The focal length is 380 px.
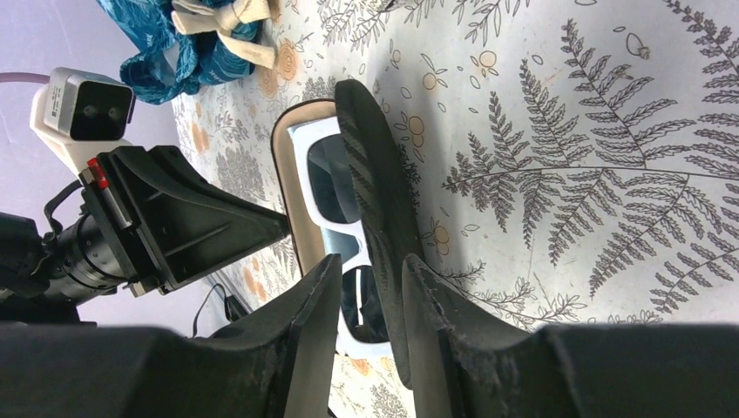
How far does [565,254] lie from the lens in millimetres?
152

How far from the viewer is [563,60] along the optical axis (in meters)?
0.13

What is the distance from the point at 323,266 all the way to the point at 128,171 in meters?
0.19

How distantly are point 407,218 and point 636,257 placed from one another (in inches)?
3.86

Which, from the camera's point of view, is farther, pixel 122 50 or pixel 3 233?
pixel 122 50

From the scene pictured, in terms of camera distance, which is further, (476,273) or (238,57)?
(238,57)

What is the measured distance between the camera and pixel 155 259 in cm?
24.2

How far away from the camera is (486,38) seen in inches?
6.08

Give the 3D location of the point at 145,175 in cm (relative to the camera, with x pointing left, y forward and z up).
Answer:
(14.7, 24.1, 2.5)

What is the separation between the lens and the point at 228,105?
405 mm

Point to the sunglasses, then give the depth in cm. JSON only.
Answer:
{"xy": [335, 187], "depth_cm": 21.5}

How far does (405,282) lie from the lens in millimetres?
130

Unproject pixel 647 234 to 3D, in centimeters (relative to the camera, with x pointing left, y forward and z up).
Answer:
(-9.4, 12.7, -0.7)

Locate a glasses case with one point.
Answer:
[375,200]

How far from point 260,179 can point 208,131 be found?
0.499 ft

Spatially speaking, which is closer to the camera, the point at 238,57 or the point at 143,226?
the point at 143,226

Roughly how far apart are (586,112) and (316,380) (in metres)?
0.12

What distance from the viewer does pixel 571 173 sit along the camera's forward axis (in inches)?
5.58

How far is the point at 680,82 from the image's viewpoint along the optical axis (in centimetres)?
11.0
